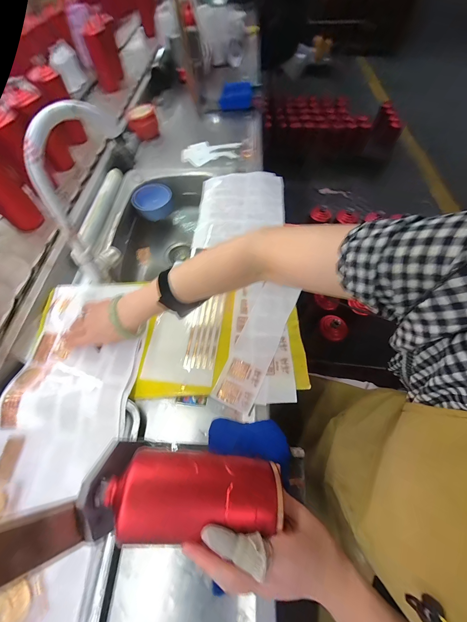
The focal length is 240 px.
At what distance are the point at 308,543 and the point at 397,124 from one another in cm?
268.8

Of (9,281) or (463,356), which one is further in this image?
(9,281)

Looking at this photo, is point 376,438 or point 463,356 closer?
point 463,356

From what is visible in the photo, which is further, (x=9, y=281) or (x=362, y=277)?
(x=9, y=281)

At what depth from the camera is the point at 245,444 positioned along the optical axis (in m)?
0.325

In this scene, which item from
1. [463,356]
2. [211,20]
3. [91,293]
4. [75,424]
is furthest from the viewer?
[211,20]

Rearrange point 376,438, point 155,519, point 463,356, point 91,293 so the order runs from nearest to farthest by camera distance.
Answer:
1. point 463,356
2. point 155,519
3. point 376,438
4. point 91,293

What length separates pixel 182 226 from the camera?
2.358 feet

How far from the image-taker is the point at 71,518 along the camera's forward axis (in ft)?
0.786

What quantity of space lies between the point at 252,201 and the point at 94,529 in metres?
0.673

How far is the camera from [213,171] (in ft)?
2.496

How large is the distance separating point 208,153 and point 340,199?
1187 millimetres

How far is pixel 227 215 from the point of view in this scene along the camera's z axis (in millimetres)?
618

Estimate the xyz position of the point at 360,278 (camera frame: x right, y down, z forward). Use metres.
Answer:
(0.109, -0.028, 0.206)

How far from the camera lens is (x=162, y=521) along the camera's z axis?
0.235m

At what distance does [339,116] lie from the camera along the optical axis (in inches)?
75.02

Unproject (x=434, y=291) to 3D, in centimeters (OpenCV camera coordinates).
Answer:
(14.2, -1.4, 17.0)

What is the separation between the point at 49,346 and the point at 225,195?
1.816 feet

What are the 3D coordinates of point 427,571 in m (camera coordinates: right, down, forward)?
(0.142, 0.192, 0.176)

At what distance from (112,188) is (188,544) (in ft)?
2.589

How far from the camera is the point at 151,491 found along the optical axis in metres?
0.242

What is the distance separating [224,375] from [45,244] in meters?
0.542

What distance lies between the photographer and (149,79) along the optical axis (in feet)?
3.455
